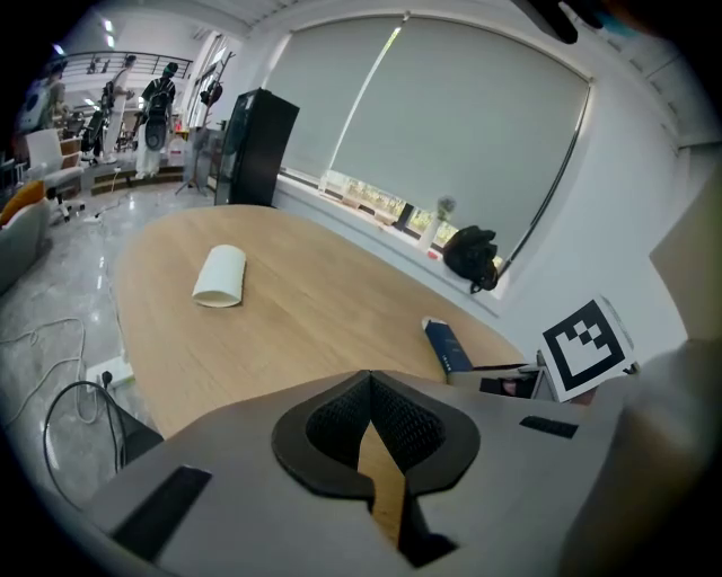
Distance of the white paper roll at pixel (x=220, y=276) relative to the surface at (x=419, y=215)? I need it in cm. 142.2 cm
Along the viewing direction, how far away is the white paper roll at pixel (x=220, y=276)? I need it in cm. 15.7 cm
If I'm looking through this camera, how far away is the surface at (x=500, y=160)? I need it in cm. 83.6 cm
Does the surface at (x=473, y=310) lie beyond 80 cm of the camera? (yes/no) Yes
